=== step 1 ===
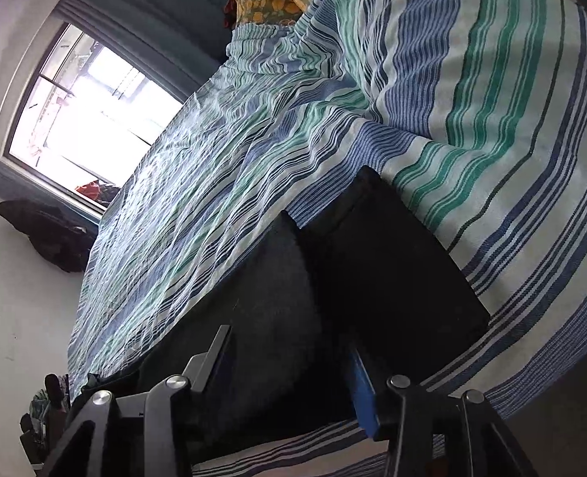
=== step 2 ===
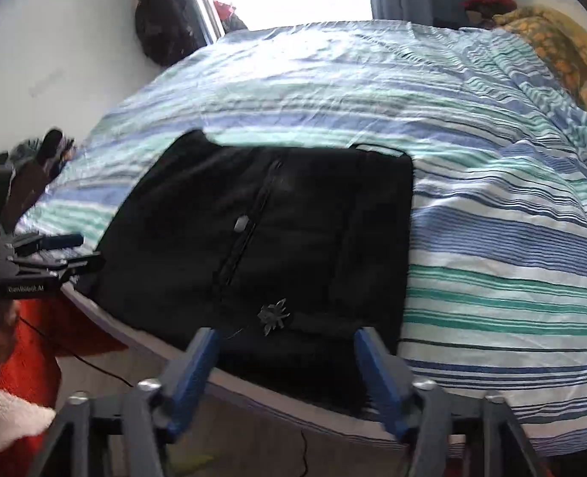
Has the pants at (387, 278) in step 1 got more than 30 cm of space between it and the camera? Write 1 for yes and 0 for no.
0
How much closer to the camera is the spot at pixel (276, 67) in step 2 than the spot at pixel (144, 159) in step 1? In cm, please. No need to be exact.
80
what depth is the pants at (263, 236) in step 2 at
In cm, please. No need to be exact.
22
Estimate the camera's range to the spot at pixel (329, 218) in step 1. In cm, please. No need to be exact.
17
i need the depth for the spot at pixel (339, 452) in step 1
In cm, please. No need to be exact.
11
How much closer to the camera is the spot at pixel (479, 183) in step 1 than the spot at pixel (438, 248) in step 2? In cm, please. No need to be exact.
7
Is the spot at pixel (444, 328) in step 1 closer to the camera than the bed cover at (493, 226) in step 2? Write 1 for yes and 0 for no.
1
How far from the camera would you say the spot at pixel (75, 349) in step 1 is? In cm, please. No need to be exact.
76
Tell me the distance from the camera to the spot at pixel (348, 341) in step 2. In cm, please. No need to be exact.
15
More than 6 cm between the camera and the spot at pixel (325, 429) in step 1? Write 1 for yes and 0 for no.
1
